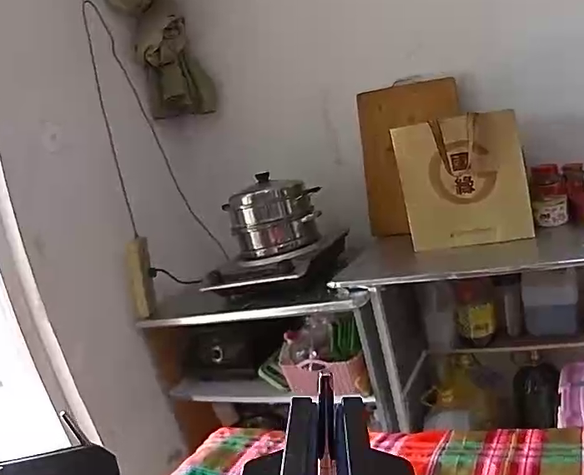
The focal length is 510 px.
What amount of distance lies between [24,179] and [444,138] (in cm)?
107.5

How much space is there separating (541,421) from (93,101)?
164.3 centimetres

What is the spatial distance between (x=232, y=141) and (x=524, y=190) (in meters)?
0.996

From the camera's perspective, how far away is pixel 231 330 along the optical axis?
1526mm

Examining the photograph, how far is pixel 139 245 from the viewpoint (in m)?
1.473

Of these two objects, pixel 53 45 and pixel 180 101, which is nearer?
pixel 53 45

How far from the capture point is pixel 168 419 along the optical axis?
1.537m

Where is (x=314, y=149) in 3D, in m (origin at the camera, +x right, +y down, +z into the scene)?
(0.069, -0.281, 1.633)

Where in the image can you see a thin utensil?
(324, 393)

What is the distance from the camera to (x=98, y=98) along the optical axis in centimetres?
144.8

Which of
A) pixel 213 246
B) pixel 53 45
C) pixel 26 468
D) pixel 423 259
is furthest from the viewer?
pixel 213 246

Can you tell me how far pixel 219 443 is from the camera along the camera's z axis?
643 mm

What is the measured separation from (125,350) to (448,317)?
948 mm

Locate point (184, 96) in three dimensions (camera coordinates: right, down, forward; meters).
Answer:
(-0.365, -0.482, 1.681)

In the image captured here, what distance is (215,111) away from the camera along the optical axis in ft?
5.733

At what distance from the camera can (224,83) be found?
67.23 inches

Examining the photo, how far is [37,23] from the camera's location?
127.2 centimetres

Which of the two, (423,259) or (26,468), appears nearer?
(26,468)
